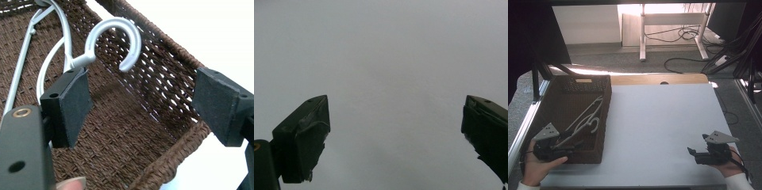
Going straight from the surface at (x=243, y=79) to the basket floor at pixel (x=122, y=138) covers 235 mm.
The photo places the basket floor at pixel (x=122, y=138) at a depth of 217 mm.
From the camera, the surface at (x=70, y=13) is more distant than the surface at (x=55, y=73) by 46 mm.
